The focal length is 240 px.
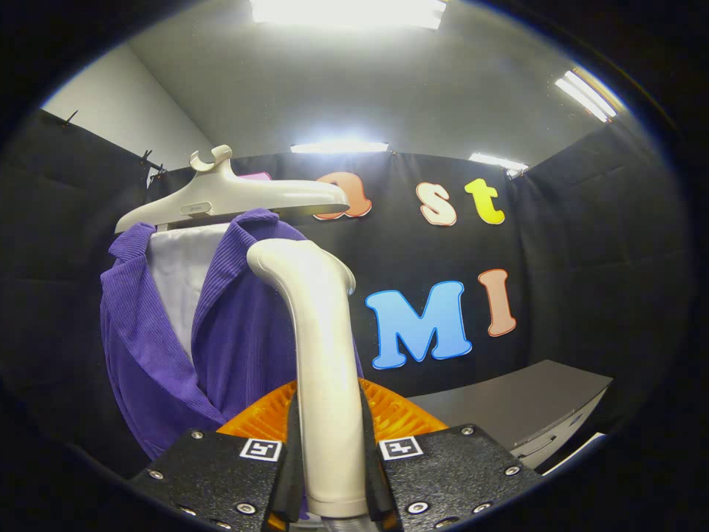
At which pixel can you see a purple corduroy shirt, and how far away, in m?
(159, 347), 0.179 m

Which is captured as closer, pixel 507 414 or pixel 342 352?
pixel 342 352

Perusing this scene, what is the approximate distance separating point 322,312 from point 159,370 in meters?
0.200

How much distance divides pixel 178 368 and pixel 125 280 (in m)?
0.127

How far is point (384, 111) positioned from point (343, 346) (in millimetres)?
2932

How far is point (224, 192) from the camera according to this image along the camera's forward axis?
0.283 metres

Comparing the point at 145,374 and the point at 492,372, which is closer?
the point at 145,374

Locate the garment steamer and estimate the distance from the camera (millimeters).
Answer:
(318, 332), 117 millimeters

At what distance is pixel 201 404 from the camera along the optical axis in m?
0.161

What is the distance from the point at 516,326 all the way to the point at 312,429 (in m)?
1.053

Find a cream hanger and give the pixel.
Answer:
(233, 199)

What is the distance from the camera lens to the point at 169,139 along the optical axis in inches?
55.27

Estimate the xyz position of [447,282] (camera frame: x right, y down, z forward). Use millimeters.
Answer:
(339, 65, 830)

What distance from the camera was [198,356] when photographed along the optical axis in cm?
19.5

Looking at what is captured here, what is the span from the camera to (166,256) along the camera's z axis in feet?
0.764

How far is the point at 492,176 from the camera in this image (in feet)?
3.565

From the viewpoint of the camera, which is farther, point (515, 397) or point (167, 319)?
point (515, 397)

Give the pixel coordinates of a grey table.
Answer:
(529, 406)

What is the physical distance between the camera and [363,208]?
890 millimetres

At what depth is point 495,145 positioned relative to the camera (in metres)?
2.586

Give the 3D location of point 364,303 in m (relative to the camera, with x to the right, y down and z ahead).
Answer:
(0.033, 0.136, 0.768)
